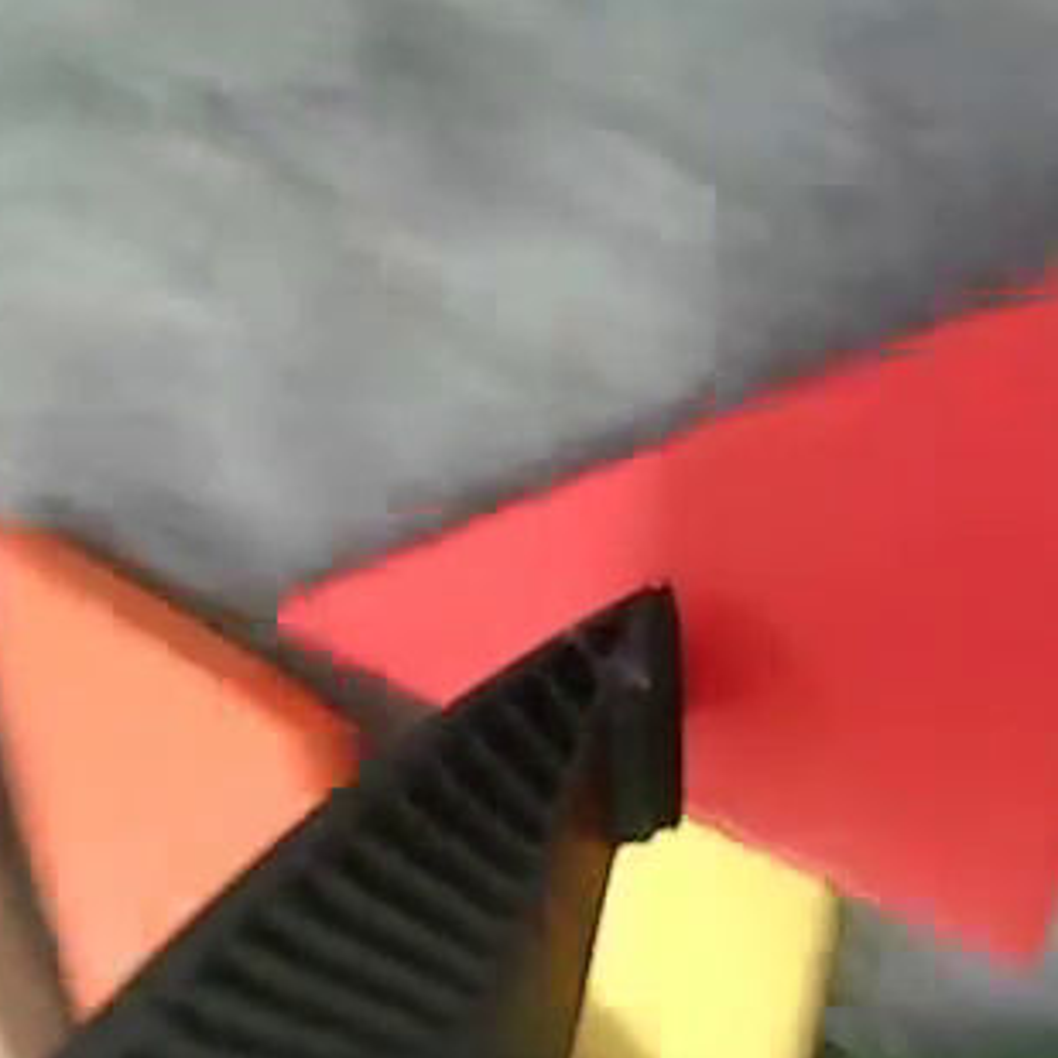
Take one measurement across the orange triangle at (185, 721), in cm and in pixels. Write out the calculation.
Actual span ~ 2.6 cm
Opposite edges: (8, 776), (297, 688)
Span in the image = sqrt((297 - 8)**2 + (776 - 688)**2) = 302 px
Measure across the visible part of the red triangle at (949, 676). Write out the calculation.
Actual span ~ 4.7 cm
Opposite edges: (823, 376), (1050, 916)
Span in the image = sqrt((1050 - 823)**2 + (916 - 376)**2) = 586 px
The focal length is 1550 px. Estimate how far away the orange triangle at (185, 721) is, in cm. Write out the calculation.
Distance from the camera = focal length * actual span / span in the image = 1550 * 2.6 / 302 = 13.3 cm
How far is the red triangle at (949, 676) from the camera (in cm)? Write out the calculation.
Distance from the camera = focal length * actual span / span in the image = 1550 * 4.7 / 586 = 12.4 cm
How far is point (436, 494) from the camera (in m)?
0.130
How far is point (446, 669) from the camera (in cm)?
13.0
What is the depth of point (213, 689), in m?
0.130
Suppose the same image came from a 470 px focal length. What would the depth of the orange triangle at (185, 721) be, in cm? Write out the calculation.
Distance from the camera = focal length * actual span / span in the image = 470 * 2.6 / 302 = 4.0 cm
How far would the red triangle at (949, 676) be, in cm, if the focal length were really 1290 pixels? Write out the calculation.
Distance from the camera = focal length * actual span / span in the image = 1290 * 4.7 / 586 = 10.3 cm
